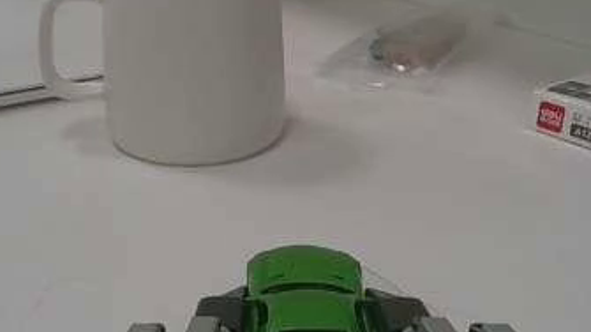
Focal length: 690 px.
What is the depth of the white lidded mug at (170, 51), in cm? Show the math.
Real size ≈ 11.8 cm
Edges: (39, 54), (281, 49)
Apparent size = √((281 - 39)² + (54 - 49)²) = 242 px
Distance = focal length · real size / apparent size = 690 · 11.8 / 242 = 33.6 cm
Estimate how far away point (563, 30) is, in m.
0.556
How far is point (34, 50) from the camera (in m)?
0.485
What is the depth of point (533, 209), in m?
0.299
